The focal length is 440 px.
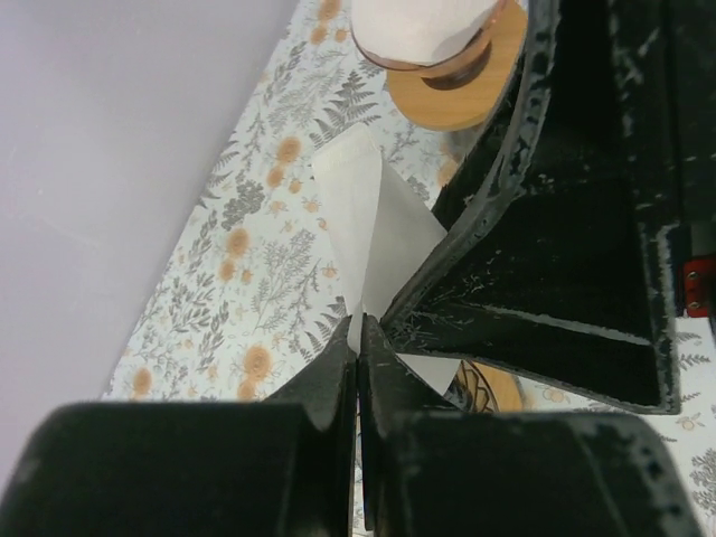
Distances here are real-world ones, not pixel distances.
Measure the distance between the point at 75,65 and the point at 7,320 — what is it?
32.1 cm

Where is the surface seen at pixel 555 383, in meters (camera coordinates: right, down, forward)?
(0.051, 0.030, 0.117)

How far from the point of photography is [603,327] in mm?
104

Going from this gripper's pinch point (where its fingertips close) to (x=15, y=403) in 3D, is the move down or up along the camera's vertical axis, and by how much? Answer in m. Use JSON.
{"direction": "down", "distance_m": 0.162}

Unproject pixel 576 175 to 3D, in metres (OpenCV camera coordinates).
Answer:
(0.039, -0.017, 0.080)

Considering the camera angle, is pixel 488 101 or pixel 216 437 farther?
pixel 488 101

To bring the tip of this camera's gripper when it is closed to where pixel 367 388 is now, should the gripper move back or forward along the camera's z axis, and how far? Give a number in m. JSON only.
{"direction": "back", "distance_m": 0.061}

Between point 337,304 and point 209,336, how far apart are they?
20.8 cm

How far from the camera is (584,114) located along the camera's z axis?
2.87 inches

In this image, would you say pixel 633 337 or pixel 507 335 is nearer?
pixel 633 337

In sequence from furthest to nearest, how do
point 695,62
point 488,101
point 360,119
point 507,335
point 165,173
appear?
point 165,173
point 360,119
point 488,101
point 507,335
point 695,62

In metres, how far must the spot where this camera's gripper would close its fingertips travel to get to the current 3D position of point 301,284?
0.413

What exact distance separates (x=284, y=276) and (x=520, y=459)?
55.0cm

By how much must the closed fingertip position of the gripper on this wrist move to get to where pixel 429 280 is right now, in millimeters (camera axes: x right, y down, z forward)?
(19, -17, -31)

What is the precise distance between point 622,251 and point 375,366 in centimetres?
5.8

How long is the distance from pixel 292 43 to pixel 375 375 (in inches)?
26.16

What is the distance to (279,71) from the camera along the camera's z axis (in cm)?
64.4

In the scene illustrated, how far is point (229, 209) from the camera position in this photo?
0.636 m

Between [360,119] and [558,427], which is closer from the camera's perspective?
[558,427]

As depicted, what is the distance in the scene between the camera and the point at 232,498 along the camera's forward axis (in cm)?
2.9

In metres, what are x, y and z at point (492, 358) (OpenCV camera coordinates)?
(0.037, 0.026, 0.128)

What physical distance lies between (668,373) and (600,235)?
3.8 cm

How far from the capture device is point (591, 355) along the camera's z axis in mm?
112

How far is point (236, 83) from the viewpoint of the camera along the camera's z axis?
0.650 m

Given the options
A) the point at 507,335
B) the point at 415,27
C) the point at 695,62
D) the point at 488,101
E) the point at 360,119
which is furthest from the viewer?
the point at 360,119

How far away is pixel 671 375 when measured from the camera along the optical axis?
99mm

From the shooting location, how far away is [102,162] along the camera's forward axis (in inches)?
21.60
